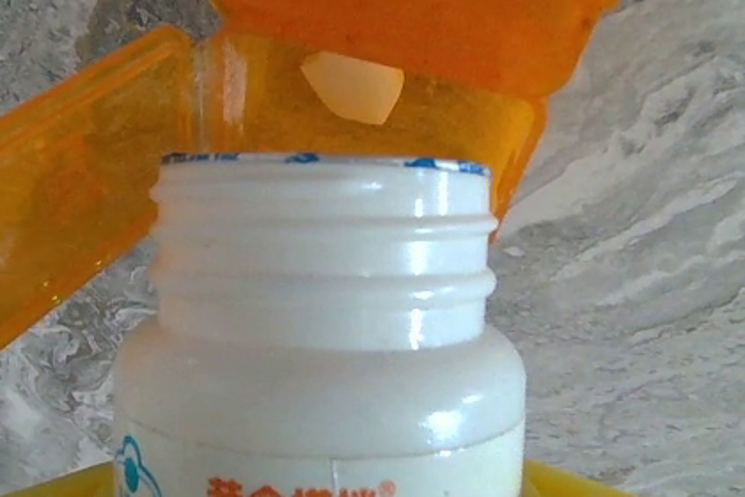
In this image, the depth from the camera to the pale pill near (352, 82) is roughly 80 millimetres.
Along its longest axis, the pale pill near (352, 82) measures 11 millimetres.
